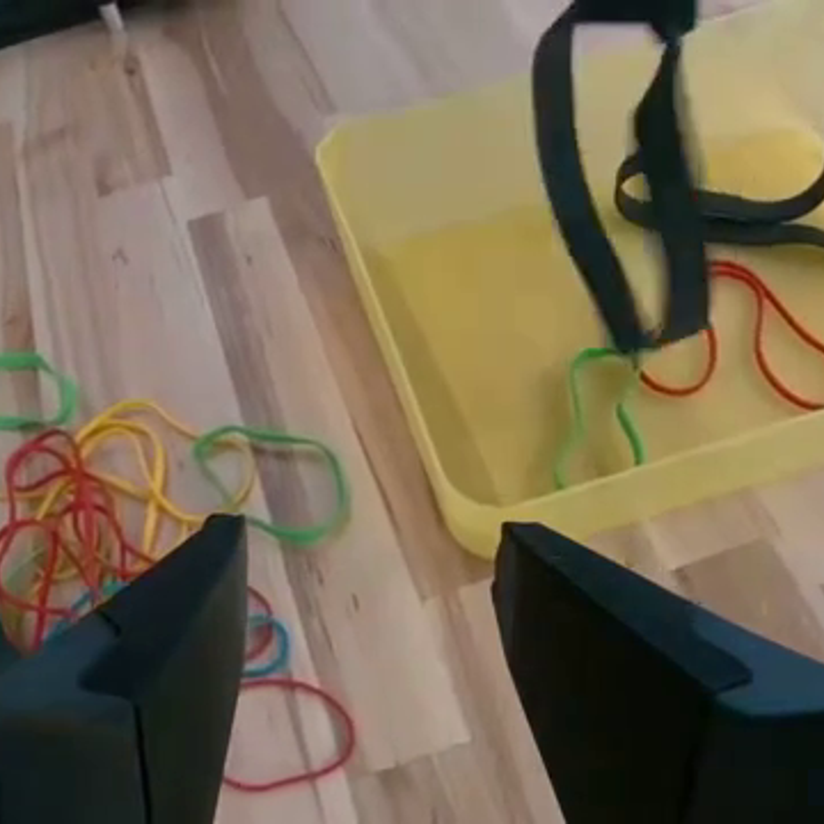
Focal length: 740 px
> How far should you strafe to line up with the yellow bin at (481, 312), in m? Answer in a sentence.
The side offset from the fingertips to the yellow bin at (481, 312) works out to 0.066 meters to the right.
> How far should the end effector advance along its axis to be level with the yellow bin at (481, 312), in m? Answer in a sentence.
The yellow bin at (481, 312) lies ahead of the gripper tips, along the gripper axis, by 0.231 meters.
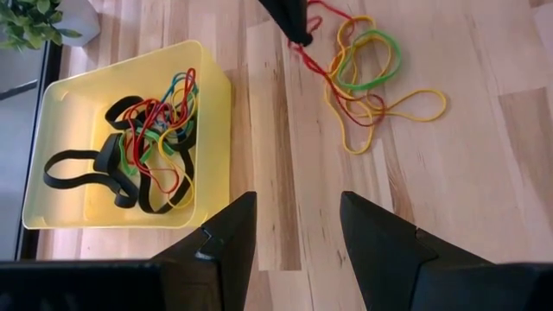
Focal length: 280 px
> How far should you strafe to line up with the yellow bin at (79, 98), in m? Answer in a sentence.
The side offset from the fingertips to the yellow bin at (79, 98) works out to 0.290 meters to the left.
> How far should the end effector advance along its axis to be level with the yellow bin at (79, 98), in m? Answer in a sentence.
The yellow bin at (79, 98) lies ahead of the gripper tips, along the gripper axis, by 0.296 meters.
